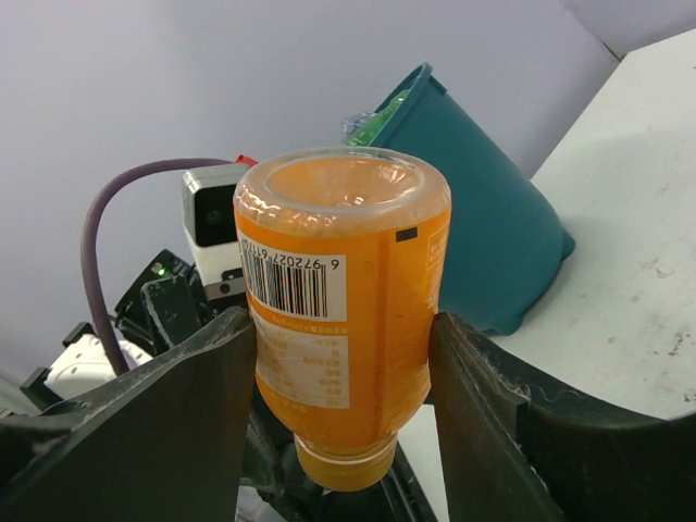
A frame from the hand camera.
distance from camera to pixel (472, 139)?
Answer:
roughly 20 in
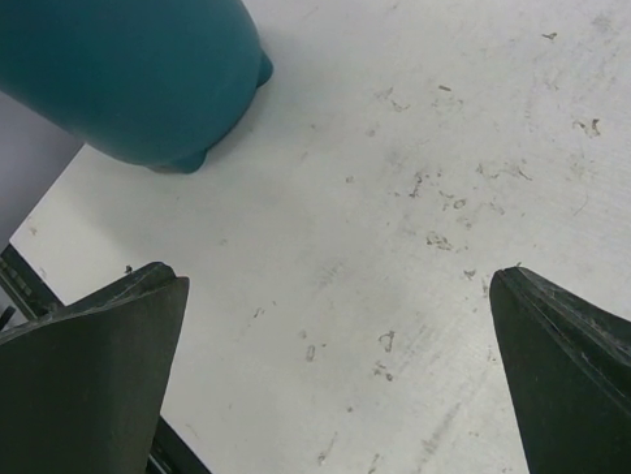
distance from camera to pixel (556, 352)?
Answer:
roughly 4 in
